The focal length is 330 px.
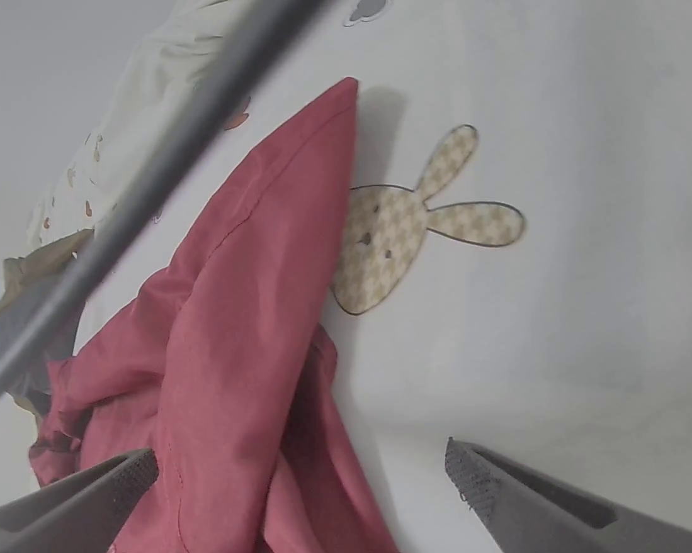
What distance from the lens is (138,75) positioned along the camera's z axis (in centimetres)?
34.6

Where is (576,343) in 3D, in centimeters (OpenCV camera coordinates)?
(6.2, 1.7, 7.8)

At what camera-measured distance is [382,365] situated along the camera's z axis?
112mm

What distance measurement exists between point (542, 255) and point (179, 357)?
14.2 cm

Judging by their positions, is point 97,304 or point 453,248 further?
point 97,304

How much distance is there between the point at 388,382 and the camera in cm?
10.9

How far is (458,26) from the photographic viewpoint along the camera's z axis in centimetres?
13.7

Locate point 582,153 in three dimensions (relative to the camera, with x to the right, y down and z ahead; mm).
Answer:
(76, -39, 90)

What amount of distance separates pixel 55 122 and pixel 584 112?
1304 mm

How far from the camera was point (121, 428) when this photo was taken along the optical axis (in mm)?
203

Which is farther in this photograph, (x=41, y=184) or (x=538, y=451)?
(x=41, y=184)

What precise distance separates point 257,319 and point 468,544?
0.337 ft

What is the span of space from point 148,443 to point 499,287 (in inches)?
8.36

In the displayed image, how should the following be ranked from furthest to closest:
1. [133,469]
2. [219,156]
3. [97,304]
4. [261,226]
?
[97,304]
[219,156]
[261,226]
[133,469]

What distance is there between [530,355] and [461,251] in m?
0.039

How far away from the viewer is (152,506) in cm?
15.5

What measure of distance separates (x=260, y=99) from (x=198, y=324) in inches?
7.85

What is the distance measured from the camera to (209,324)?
0.128 metres

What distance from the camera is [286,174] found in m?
0.142

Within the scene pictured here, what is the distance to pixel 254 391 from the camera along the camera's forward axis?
10.8 centimetres

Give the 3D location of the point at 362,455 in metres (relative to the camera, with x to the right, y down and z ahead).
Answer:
(0.007, 0.062, 0.105)

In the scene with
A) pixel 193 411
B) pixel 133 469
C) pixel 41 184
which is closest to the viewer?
pixel 133 469

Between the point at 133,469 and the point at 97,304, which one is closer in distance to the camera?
the point at 133,469
